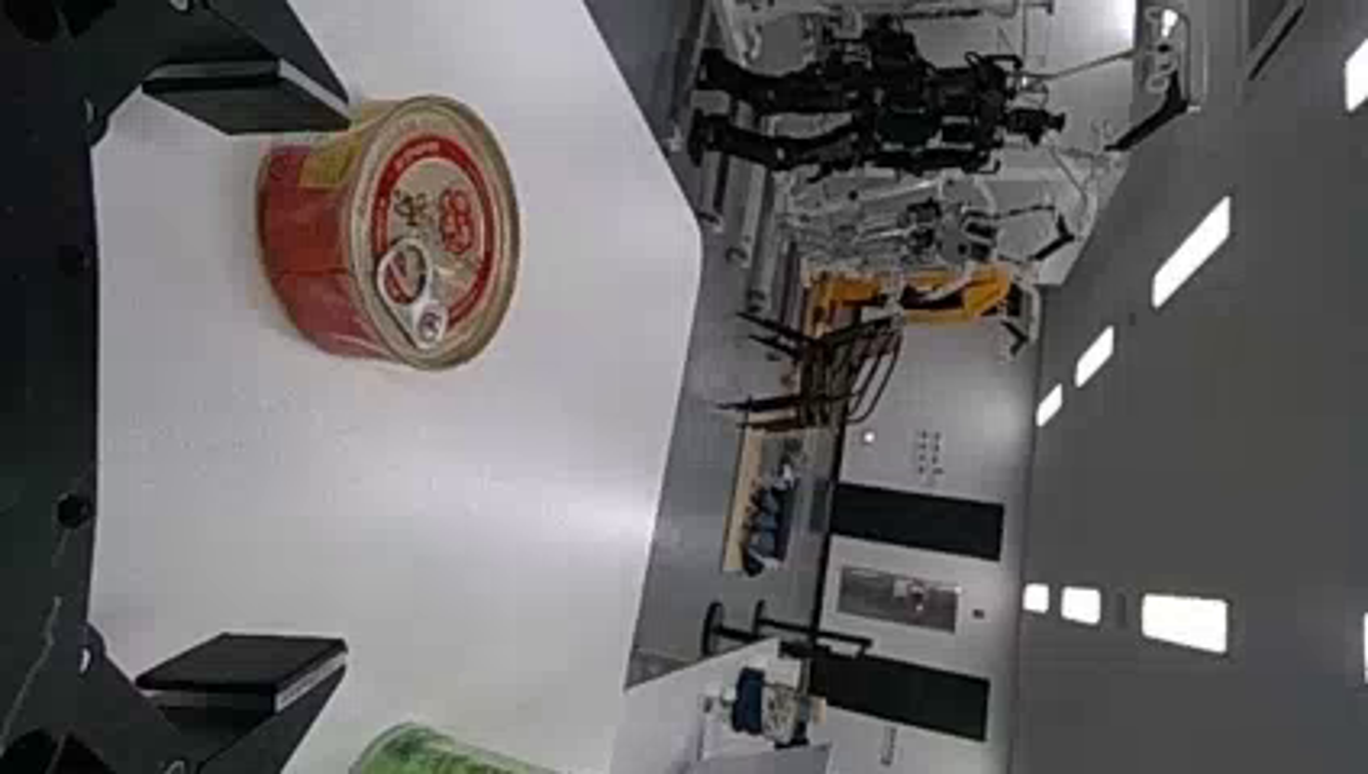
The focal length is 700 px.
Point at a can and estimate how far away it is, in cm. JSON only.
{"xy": [388, 233], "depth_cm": 18.6}
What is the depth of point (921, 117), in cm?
249.5
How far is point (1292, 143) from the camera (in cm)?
369.4
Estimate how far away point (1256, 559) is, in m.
3.527
